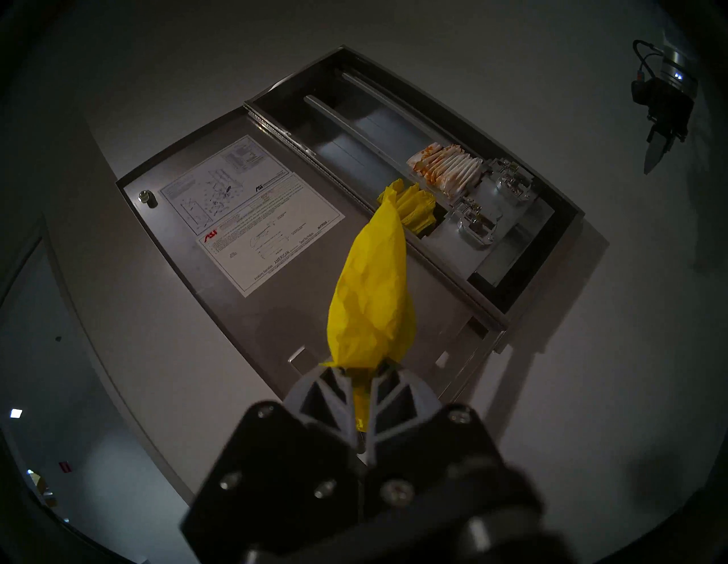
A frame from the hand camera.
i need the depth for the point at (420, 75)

0.652 metres

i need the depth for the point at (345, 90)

0.632 metres

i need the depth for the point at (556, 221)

0.471 metres

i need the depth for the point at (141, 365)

0.681 metres

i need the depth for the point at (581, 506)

0.371 metres

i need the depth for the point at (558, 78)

0.647 metres

